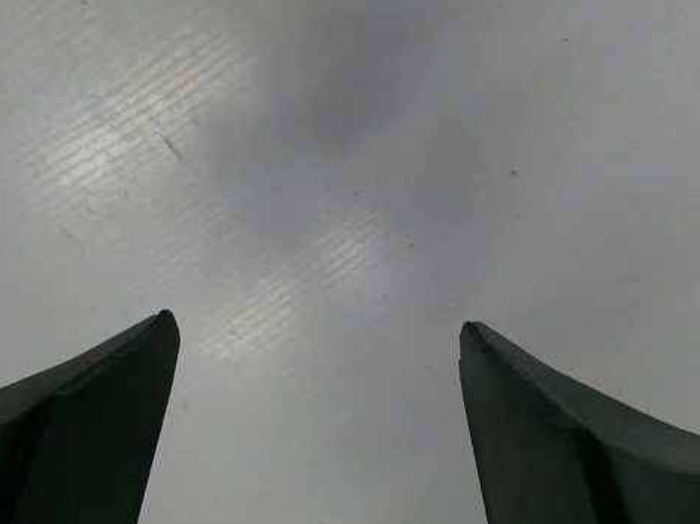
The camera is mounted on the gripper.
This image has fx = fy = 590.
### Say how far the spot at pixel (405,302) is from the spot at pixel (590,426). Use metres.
Estimated: 0.220 m.

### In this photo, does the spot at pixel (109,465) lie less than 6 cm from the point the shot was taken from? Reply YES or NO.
NO

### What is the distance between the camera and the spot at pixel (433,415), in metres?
Its depth is about 0.328 m.

